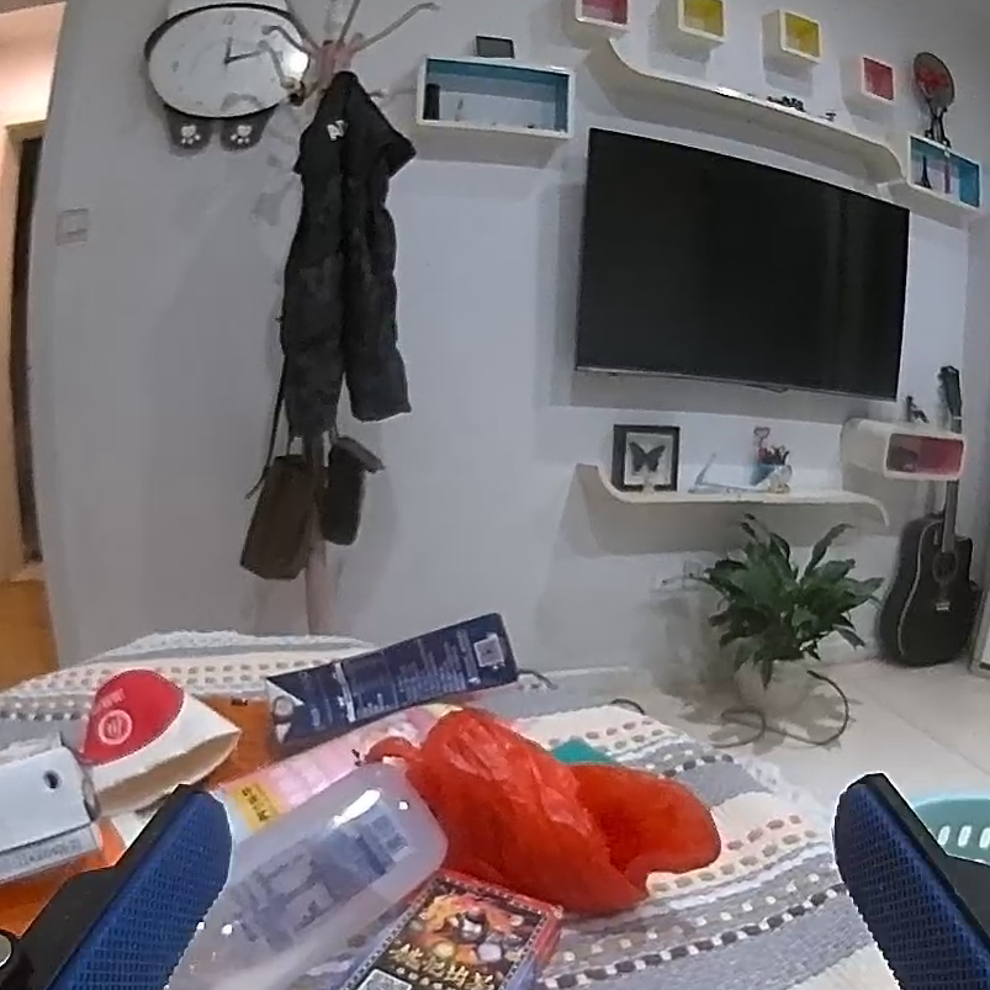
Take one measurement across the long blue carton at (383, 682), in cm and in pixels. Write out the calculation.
Actual span ≈ 13.1 cm
Opposite edges: (274, 716), (510, 644)
Apparent span = sqrt((510 - 274)^2 + (716 - 644)^2) = 247 px
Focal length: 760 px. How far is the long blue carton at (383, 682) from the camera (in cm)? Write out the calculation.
Depth = focal length * actual span / apparent span = 760 * 13.1 / 247 = 40.3 cm
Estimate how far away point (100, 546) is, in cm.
167.2
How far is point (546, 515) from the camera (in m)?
1.987
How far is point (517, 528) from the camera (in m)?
1.973
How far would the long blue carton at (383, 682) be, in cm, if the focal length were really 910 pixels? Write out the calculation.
Depth = focal length * actual span / apparent span = 910 * 13.1 / 247 = 48.3 cm
